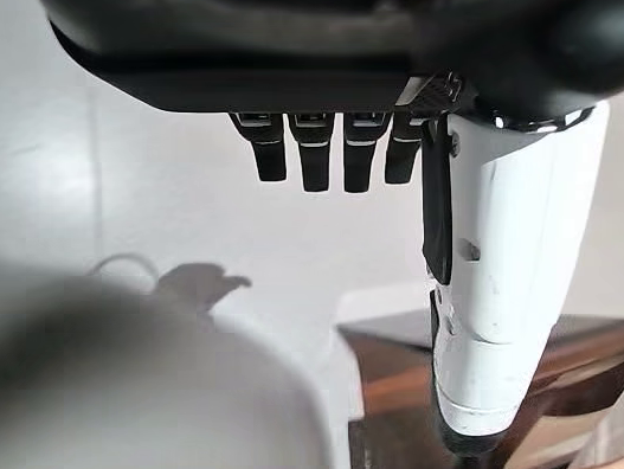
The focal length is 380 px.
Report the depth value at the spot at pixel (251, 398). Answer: 62.7 cm
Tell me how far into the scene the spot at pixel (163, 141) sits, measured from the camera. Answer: 70.3 cm
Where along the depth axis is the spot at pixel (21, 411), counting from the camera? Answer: 54.3 cm
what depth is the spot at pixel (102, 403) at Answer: 56.9 cm
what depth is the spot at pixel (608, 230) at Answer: 97.0 cm
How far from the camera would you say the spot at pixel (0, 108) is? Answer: 64.1 cm
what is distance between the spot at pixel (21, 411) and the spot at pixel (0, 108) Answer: 46.0 cm
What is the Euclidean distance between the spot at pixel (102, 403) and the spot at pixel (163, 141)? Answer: 42.3 cm
